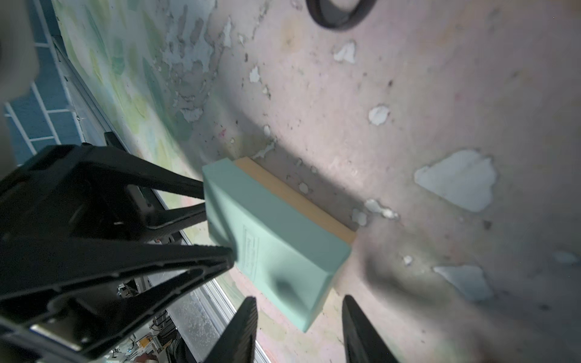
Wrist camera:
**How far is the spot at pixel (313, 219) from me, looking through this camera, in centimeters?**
It's roughly 9.9 centimeters from the lens.

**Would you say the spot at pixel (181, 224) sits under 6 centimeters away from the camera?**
Nope

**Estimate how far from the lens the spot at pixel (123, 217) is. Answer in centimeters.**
Roughly 12.5 centimeters.

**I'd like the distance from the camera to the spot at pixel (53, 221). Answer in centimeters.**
It's about 9.3 centimeters away.

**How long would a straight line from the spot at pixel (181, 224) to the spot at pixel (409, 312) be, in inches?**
The distance is about 5.5 inches.

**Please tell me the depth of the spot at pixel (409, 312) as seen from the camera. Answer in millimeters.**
Around 91 millimeters.

